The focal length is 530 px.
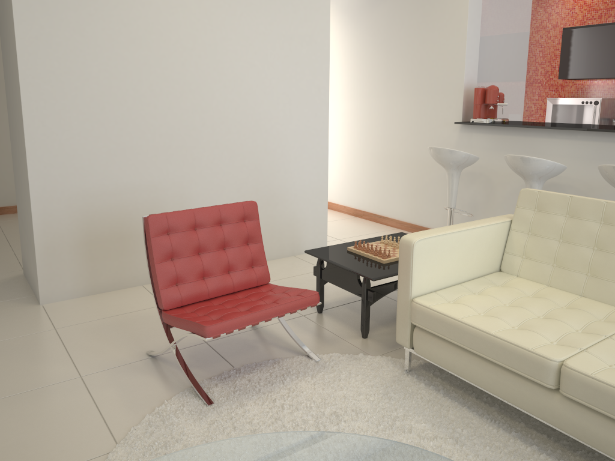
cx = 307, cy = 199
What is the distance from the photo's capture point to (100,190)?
3.80 meters

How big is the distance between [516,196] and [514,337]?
270 centimetres

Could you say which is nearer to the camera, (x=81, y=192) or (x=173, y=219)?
(x=173, y=219)

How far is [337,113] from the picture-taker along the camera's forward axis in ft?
21.7

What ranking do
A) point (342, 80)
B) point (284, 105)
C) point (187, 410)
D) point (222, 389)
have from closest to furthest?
point (187, 410), point (222, 389), point (284, 105), point (342, 80)

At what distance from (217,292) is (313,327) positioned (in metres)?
0.74

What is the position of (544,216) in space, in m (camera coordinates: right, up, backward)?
(1.30, -0.09, -2.91)

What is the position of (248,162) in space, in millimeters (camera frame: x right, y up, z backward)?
(-495, 303, -4450)

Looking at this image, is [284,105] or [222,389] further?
[284,105]

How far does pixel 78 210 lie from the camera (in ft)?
12.3

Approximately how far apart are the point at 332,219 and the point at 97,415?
4200 mm

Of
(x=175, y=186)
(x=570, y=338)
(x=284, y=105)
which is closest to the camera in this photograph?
(x=570, y=338)

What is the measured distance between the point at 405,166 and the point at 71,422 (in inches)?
166

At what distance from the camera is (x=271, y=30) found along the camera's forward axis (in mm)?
4380

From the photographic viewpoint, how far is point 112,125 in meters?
3.78

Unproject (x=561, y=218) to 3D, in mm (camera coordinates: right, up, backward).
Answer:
(1357, -102, -2836)

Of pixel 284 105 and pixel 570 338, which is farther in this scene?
pixel 284 105

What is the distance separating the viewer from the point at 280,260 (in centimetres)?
473

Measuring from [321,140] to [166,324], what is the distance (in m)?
2.53

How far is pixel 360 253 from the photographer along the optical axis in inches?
136

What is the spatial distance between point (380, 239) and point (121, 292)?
77.1 inches

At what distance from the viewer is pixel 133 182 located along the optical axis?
393 cm

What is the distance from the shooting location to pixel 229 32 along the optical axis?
4.17 metres
